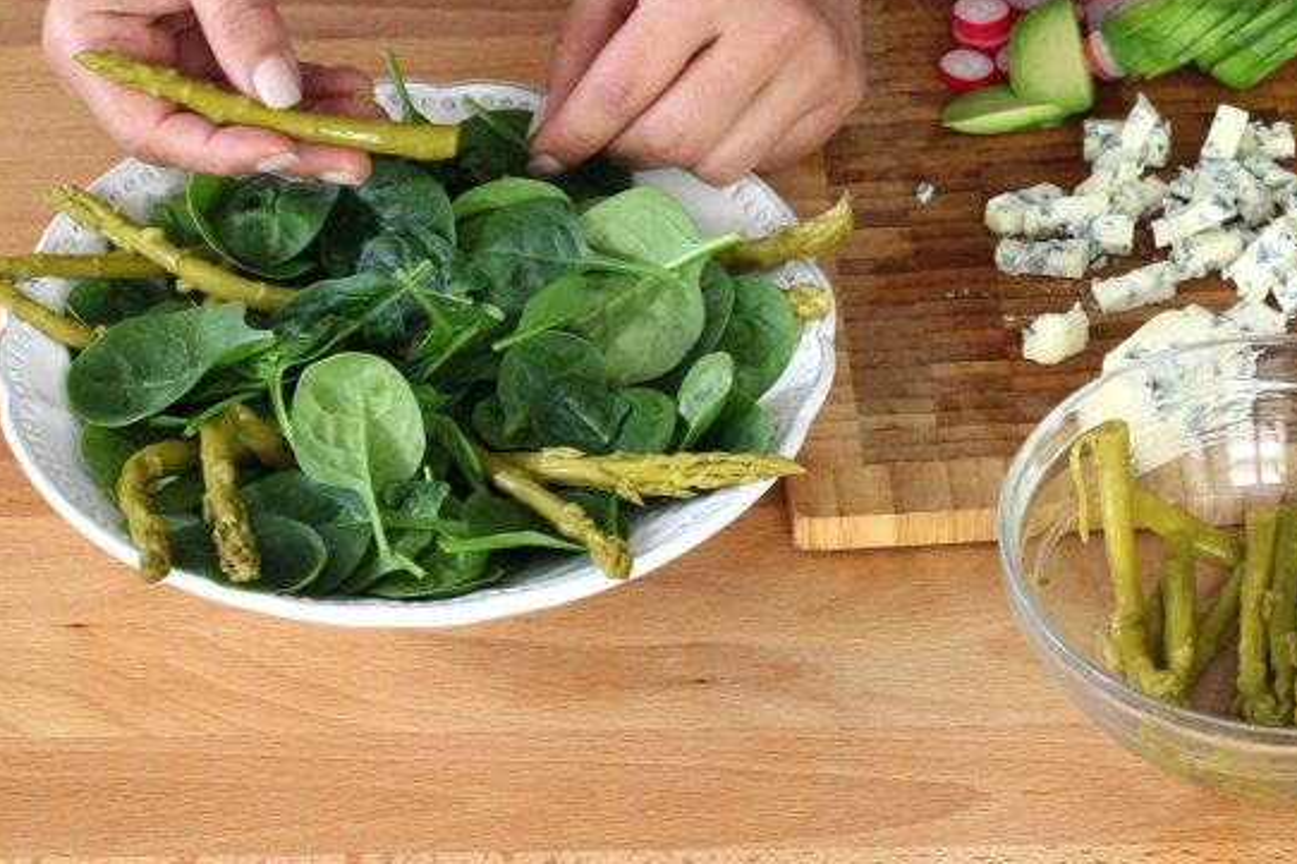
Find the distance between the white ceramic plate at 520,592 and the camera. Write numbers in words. Forty-three inches.
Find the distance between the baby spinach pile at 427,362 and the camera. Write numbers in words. Forty-six inches.
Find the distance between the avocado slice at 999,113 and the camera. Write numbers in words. Fifty-three inches.
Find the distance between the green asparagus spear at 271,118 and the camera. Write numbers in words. Forty-seven inches.
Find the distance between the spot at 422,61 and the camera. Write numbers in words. Fifty-five inches.
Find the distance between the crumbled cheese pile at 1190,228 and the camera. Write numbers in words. Fifty-one inches.
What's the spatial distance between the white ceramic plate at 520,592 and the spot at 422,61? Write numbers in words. Thirteen inches.
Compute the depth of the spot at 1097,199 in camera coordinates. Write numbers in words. Fifty-one inches.
